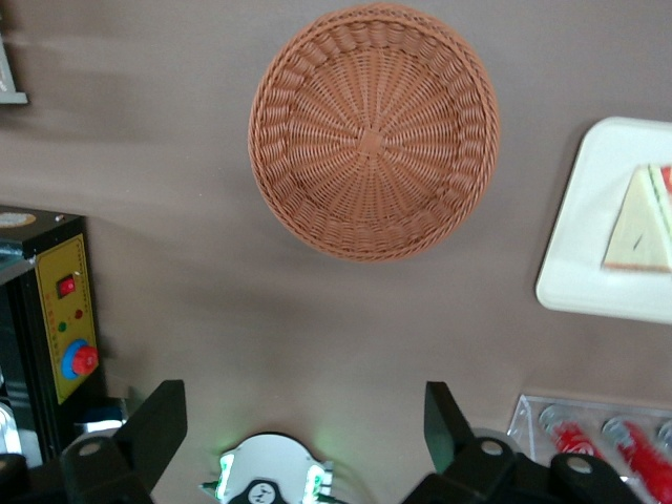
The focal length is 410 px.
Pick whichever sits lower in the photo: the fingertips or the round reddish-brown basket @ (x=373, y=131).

the fingertips

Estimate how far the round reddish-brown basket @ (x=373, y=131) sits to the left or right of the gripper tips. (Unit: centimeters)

5.8 cm to the right

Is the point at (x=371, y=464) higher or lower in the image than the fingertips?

lower

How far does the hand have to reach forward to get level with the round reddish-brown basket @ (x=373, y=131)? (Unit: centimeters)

38.0 cm

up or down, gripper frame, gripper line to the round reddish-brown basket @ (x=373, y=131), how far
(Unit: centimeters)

15.0 cm up

